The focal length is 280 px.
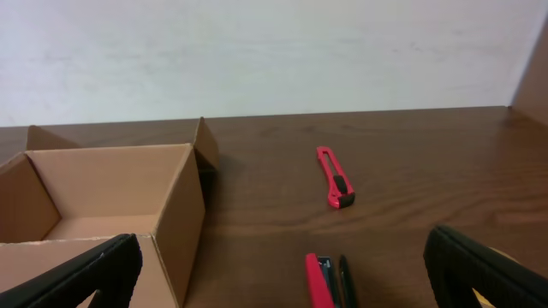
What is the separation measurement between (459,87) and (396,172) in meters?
0.331

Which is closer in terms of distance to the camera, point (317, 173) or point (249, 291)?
point (249, 291)

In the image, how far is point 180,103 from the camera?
1.944 feet

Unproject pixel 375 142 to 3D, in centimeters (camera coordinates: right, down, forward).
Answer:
(18.8, -1.9, 50.3)

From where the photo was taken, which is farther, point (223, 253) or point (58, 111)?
point (58, 111)

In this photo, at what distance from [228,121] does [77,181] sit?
0.319 metres

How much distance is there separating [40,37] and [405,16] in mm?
696

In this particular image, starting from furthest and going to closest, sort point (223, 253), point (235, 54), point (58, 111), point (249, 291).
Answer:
point (58, 111) > point (235, 54) > point (223, 253) > point (249, 291)

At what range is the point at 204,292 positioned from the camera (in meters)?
0.264

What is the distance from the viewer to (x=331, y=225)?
0.332 m

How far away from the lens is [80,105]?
0.593 metres

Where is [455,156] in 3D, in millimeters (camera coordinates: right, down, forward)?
(304, 5, 454)

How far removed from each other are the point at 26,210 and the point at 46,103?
0.392 m

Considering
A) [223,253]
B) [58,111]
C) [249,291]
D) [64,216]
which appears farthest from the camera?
[58,111]

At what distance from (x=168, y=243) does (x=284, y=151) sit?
11.44 inches

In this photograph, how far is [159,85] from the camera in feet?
1.873

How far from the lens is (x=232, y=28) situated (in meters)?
0.525

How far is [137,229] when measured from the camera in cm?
33.8

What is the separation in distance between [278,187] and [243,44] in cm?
30.5

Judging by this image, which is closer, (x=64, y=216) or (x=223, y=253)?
(x=223, y=253)

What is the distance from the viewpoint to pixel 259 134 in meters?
0.545

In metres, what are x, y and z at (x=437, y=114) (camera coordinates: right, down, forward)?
(0.362, -0.084, 0.600)

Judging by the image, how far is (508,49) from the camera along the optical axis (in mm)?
561
